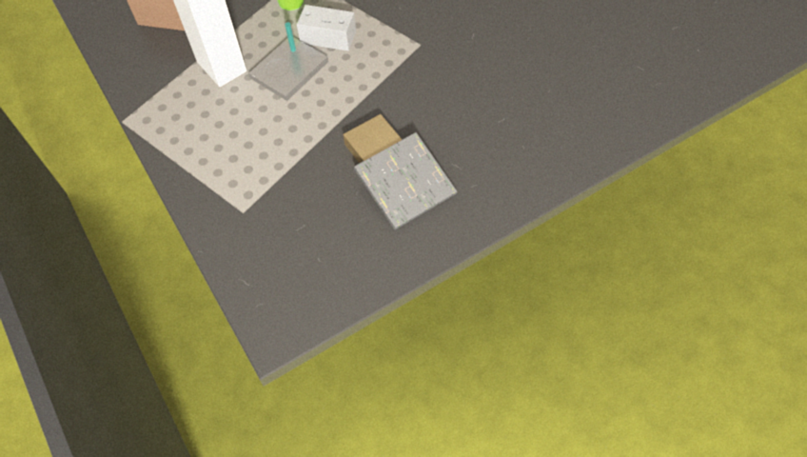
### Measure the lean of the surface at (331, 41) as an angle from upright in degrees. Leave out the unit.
0

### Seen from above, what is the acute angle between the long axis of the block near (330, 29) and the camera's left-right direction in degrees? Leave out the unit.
14

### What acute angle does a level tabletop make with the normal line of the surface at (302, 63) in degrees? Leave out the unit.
90

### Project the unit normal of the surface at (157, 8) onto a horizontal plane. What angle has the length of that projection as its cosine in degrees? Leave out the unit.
0

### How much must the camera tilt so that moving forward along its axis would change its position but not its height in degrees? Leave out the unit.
60

